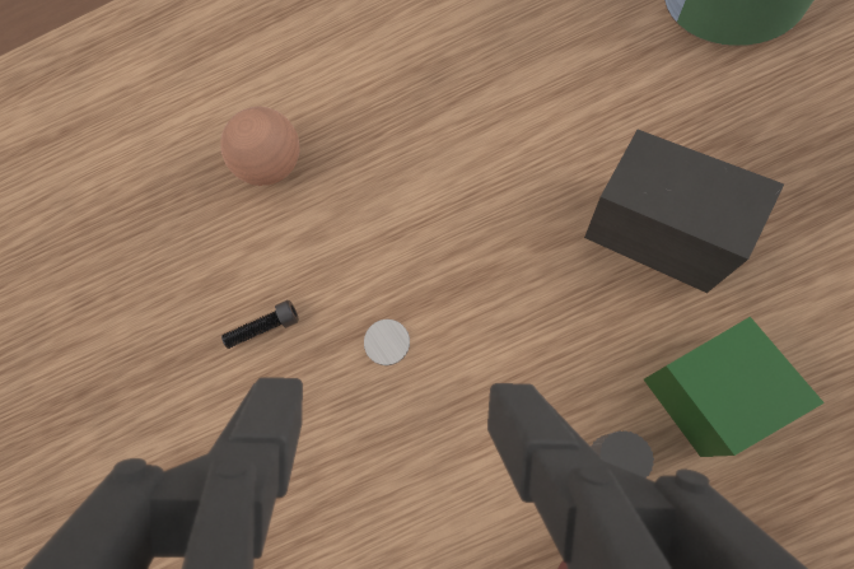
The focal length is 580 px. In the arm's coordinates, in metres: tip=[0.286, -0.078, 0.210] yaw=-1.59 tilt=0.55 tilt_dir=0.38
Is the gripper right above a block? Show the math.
Block: pixel (732, 391)
Where the gripper would land: (443, 434)
Gap right in the image ~ 0.105 m
Gap up in the image ~ 0.014 m
Image right, in the arm's axes = (cos(yaw), sin(yaw)) = (cos(-1.59), sin(-1.59)) = (-0.019, -1.000)
Image up, in the arm's axes = (-sin(yaw), cos(yaw)) = (1.000, -0.019)
Move = gap right * image right + gap up * image up = 0.105 * (-0.019, -1.000) + 0.014 * (1.000, -0.019) = (0.012, -0.105) m
Target = tip + move = (0.286, -0.078) + (0.012, -0.105) = (0.298, -0.183) m
Distance to move = sqrt(0.012**2 + (-0.105)**2) = 0.106 m
Lined up (within 0.02 m)? 0.106 >= 0.02, so no
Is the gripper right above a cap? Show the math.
Cap: pixel (625, 452)
Where the gripper would land: (443, 434)
Gap right in the image ~ 0.069 m
Gap up in the image ~ -0.007 m
Image right, in the arm's axes = (cos(yaw), sin(yaw)) = (cos(-1.59), sin(-1.59)) = (-0.019, -1.000)
Image up, in the arm's axes = (-sin(yaw), cos(yaw)) = (1.000, -0.019)
Move = gap right * image right + gap up * image up = 0.069 * (-0.019, -1.000) + (-0.007) * (1.000, -0.019) = (-0.008, -0.069) m
Target = tip + move = (0.286, -0.078) + (-0.008, -0.069) = (0.278, -0.147) m
Distance to move = sqrt((-0.008)**2 + (-0.069)**2) = 0.069 m
Lined up (within 0.02 m)? 0.069 >= 0.02, so no
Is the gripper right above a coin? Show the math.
Coin: pixel (387, 341)
Where the gripper would land: (443, 434)
Gap right in the image ~ -0.025 m
Gap up in the image ~ 0.042 m
Image right, in the arm's axes = (cos(yaw), sin(yaw)) = (cos(-1.59), sin(-1.59)) = (-0.019, -1.000)
Image up, in the arm's axes = (-sin(yaw), cos(yaw)) = (1.000, -0.019)
Move = gap right * image right + gap up * image up = -0.025 * (-0.019, -1.000) + 0.042 * (1.000, -0.019) = (0.042, 0.024) m
Target = tip + move = (0.286, -0.078) + (0.042, 0.024) = (0.328, -0.054) m
Distance to move = sqrt(0.042**2 + 0.024**2) = 0.048 m
Lined up (within 0.02 m)? 0.048 >= 0.02, so no
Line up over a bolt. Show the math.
Bolt: pixel (262, 325)
Where the gripper would land: (443, 434)
Gap right in the image ~ -0.084 m
Gap up in the image ~ 0.049 m
Image right, in the arm's axes = (cos(yaw), sin(yaw)) = (cos(-1.59), sin(-1.59)) = (-0.019, -1.000)
Image up, in the arm's axes = (-sin(yaw), cos(yaw)) = (1.000, -0.019)
Move = gap right * image right + gap up * image up = -0.084 * (-0.019, -1.000) + 0.049 * (1.000, -0.019) = (0.051, 0.083) m
Target = tip + move = (0.286, -0.078) + (0.051, 0.083) = (0.337, 0.005) m
Distance to move = sqrt(0.051**2 + 0.083**2) = 0.097 m
Already lined up (within 0.02 m)? 0.097 >= 0.02, so no
